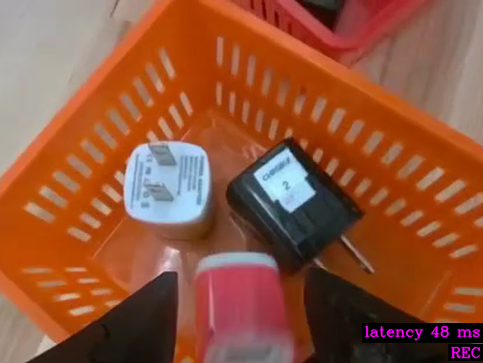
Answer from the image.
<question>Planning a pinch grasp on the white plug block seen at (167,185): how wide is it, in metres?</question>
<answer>0.032 metres</answer>
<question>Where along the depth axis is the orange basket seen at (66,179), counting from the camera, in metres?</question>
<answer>0.135 metres</answer>
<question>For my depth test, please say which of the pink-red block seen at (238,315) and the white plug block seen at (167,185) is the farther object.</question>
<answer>the white plug block</answer>
